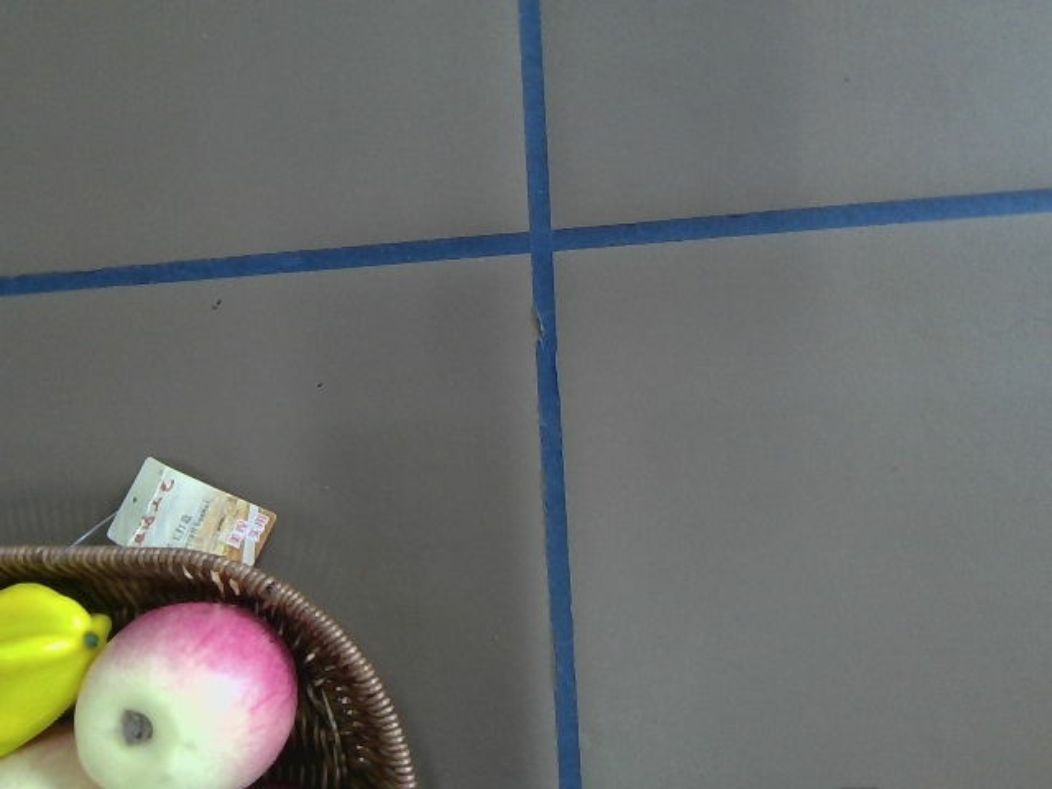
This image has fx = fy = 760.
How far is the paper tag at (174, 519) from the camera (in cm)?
37.7
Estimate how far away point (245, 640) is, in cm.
31.0
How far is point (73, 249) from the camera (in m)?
0.378
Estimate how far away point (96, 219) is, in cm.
37.6
